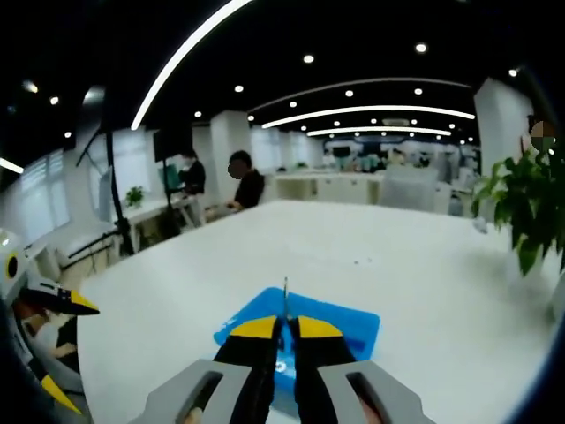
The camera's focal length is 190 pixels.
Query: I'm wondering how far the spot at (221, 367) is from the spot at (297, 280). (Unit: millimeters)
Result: 332 millimetres
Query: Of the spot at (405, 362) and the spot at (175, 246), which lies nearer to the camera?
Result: the spot at (405, 362)
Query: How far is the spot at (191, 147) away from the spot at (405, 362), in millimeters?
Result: 1931 millimetres
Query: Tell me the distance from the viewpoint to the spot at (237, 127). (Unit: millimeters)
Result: 3502 millimetres
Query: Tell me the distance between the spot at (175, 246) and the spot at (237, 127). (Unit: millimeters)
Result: 3672 millimetres
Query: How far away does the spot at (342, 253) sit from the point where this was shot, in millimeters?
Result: 460 millimetres
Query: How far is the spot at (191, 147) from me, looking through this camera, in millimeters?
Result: 1494 millimetres
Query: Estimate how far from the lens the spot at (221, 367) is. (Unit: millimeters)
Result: 48 millimetres
